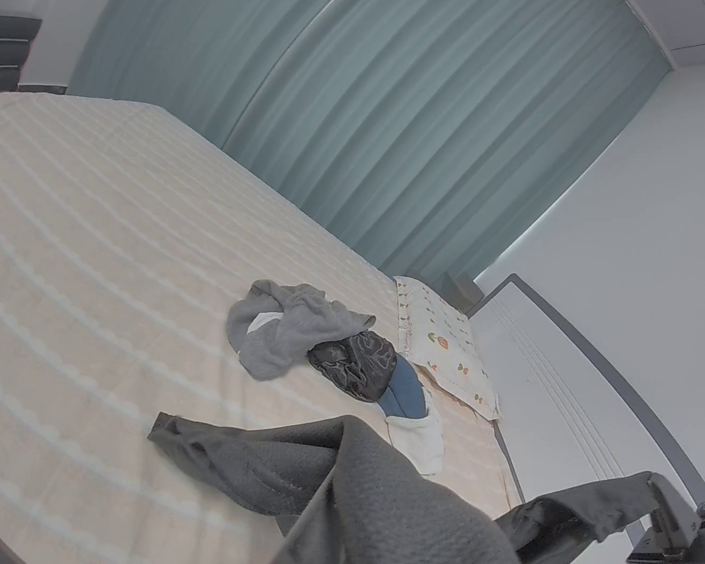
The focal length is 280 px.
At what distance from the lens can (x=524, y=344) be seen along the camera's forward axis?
953 mm

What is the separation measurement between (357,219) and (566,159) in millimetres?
1312

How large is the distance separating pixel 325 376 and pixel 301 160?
1.326 m

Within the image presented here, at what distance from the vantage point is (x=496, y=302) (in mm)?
1277

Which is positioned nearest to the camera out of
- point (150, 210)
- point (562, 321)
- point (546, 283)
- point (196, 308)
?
point (196, 308)

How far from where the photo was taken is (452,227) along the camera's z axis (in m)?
1.577

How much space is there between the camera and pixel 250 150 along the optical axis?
150.3cm

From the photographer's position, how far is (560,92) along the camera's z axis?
118.0 centimetres

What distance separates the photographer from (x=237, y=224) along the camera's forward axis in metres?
0.768

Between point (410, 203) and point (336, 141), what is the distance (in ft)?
1.759

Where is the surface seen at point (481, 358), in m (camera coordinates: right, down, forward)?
(0.565, 0.324, 1.103)

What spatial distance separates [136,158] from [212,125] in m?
0.993

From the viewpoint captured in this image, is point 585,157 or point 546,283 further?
point 585,157

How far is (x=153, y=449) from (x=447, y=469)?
0.579 m

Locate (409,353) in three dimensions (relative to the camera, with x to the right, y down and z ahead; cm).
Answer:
(16.7, 20.7, 78.2)

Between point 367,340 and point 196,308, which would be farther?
point 367,340

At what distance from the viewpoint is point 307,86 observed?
134.8cm

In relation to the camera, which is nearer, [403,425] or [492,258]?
[403,425]

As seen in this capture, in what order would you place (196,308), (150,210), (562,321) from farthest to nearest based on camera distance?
1. (562,321)
2. (150,210)
3. (196,308)

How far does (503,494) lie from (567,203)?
151.3 centimetres

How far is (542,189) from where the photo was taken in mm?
1410

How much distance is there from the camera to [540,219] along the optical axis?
1.447 m

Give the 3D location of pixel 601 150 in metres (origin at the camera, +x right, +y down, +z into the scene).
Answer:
(1.491, -0.862, 1.246)
